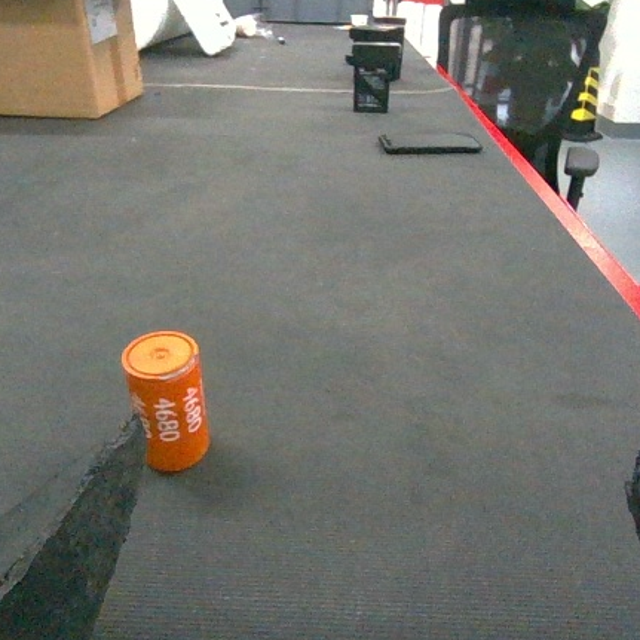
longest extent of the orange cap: 4 inches
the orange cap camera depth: 14 inches
